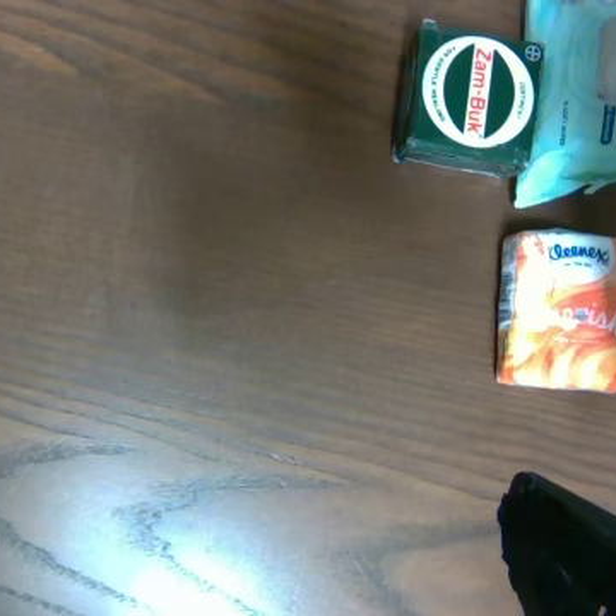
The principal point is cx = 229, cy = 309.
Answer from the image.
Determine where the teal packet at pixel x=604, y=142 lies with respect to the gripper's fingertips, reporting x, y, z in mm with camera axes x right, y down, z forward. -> 175, -111, 161
